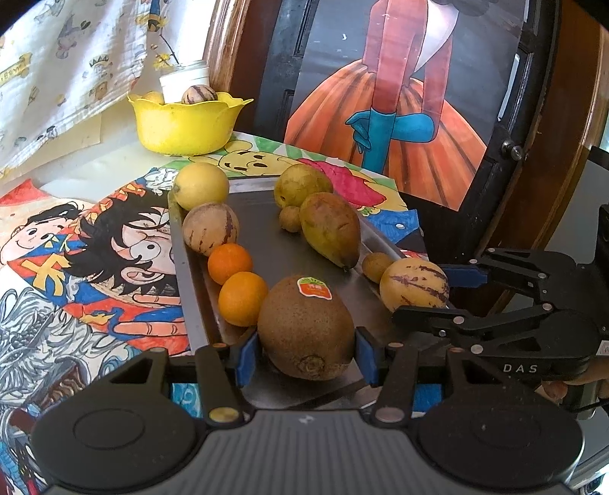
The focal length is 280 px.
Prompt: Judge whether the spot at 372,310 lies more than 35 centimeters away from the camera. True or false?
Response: False

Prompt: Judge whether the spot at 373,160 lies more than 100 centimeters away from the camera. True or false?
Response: False

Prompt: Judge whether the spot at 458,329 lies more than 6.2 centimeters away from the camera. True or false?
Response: True

